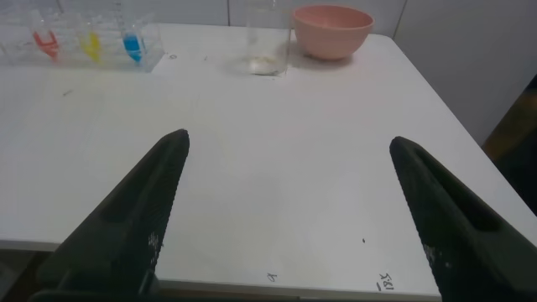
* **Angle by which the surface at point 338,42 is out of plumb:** 21 deg
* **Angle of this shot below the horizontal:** 42 deg
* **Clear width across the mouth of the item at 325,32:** 0.14 m
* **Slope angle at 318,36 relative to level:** 69 deg
